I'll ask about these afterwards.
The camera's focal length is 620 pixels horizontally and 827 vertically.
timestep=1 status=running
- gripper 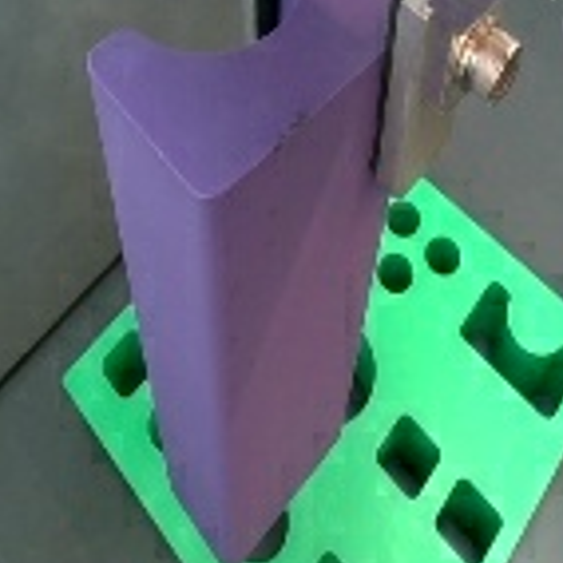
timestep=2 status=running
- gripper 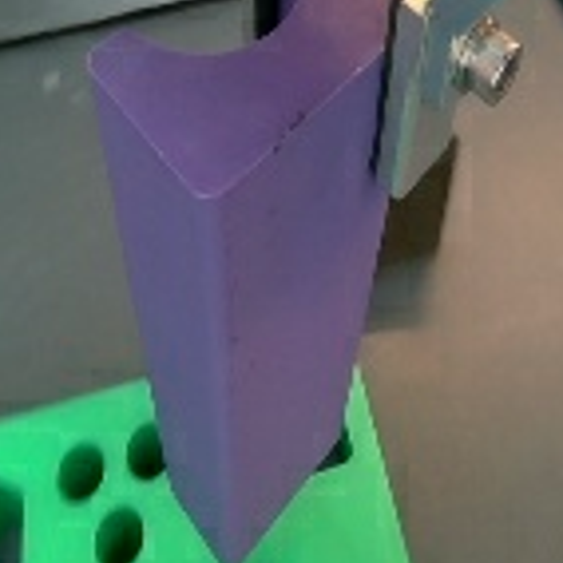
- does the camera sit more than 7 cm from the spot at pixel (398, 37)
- yes
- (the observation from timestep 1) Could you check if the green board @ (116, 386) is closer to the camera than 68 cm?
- yes
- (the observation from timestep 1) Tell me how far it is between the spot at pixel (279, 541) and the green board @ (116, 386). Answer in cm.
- around 12.3 cm
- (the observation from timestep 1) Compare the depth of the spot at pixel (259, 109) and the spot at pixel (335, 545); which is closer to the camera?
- the spot at pixel (259, 109)
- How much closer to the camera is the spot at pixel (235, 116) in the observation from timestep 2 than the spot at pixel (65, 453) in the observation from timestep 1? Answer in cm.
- 28.4 cm
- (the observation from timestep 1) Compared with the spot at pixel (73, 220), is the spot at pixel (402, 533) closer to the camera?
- yes
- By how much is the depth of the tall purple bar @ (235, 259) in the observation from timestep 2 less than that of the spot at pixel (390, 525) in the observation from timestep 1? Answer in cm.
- 19.9 cm
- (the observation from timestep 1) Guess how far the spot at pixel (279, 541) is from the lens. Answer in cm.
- around 36.7 cm
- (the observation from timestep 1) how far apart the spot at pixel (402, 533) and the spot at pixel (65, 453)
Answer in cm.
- around 21.5 cm
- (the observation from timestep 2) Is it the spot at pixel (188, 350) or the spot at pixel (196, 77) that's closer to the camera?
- the spot at pixel (196, 77)
